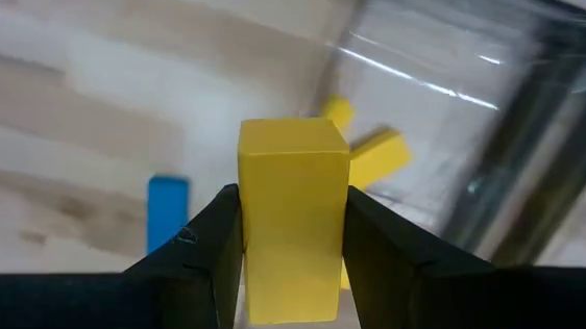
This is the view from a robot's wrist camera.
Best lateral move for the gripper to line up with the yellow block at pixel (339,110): right.
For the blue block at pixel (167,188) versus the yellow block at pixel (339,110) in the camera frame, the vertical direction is down.
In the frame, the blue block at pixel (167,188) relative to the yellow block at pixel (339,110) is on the left.
